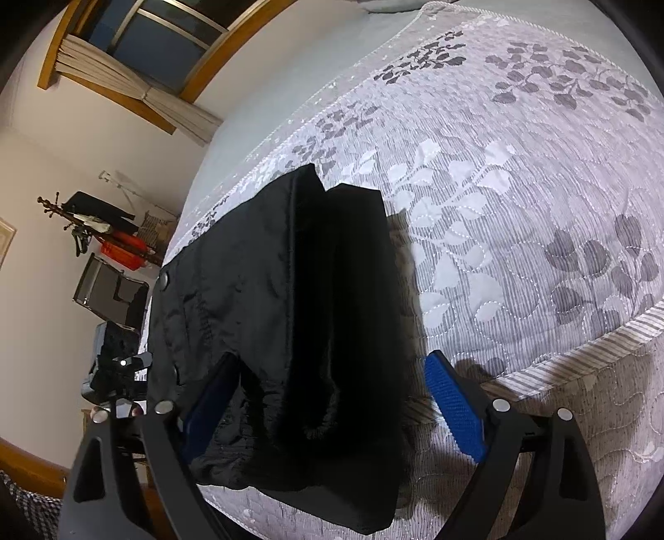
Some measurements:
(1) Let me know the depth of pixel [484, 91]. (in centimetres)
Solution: 16.2 centimetres or so.
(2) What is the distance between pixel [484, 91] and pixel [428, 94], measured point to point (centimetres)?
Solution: ~7.2 centimetres
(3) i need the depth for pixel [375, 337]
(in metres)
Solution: 0.133 metres.
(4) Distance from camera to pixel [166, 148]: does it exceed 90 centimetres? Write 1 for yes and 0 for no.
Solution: 1
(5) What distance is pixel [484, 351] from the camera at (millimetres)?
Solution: 122 millimetres or so.
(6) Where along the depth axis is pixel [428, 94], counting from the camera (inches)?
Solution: Close to 8.5 inches.
